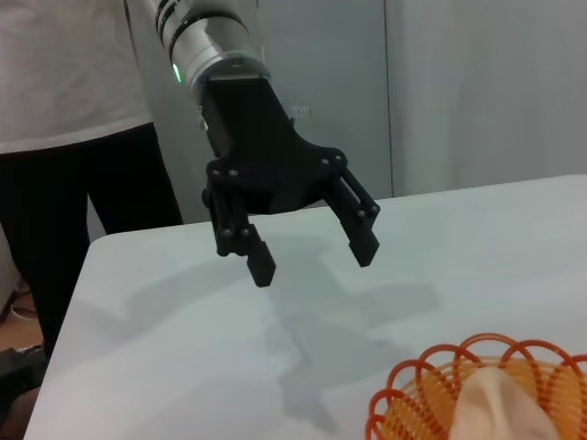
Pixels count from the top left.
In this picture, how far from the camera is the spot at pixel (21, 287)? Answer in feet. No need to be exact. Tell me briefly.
Maybe 8 feet.
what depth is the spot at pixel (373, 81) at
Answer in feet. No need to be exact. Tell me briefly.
Close to 7 feet.
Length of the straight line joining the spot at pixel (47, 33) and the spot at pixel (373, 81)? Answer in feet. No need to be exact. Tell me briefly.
My estimate is 4 feet.
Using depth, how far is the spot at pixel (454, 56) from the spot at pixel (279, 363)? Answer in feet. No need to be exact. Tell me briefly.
~4 feet
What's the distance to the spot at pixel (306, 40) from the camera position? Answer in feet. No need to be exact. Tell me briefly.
The depth is 6 feet.
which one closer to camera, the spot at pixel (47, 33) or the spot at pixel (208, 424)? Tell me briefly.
The closer one is the spot at pixel (208, 424).
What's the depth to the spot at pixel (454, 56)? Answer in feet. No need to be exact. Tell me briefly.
I'd say 5 feet.
